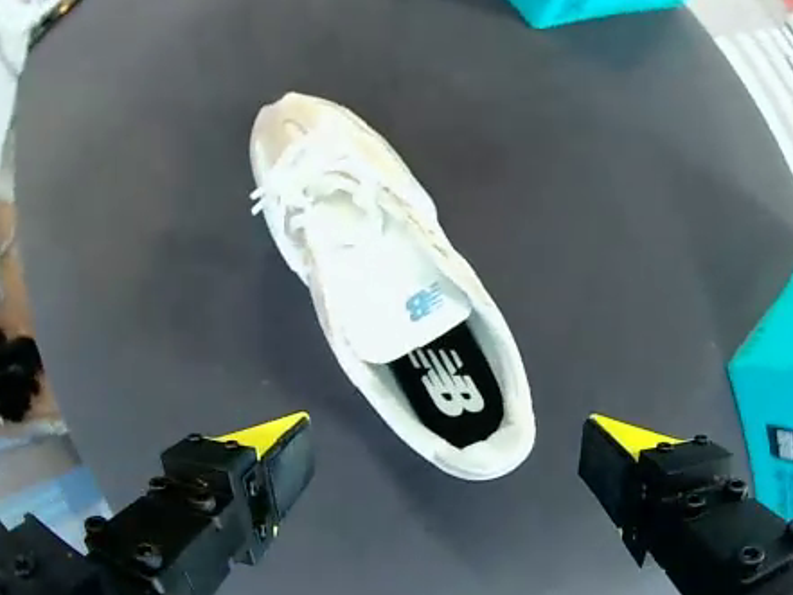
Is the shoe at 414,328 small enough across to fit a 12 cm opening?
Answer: Yes
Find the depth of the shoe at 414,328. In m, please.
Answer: Approx. 0.184 m
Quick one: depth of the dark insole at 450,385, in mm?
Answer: Approx. 239 mm
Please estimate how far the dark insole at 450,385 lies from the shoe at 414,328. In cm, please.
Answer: Approx. 7.3 cm
